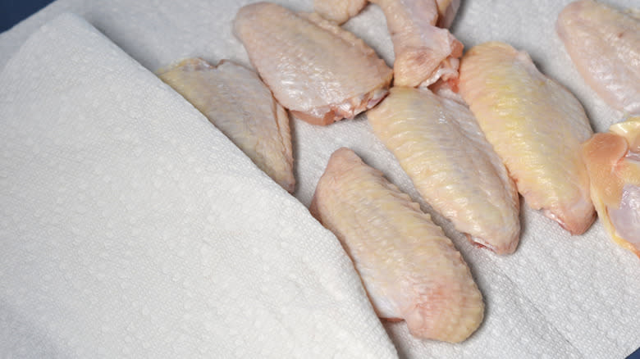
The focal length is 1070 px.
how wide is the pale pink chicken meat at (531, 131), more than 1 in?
yes
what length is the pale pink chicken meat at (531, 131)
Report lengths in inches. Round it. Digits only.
4
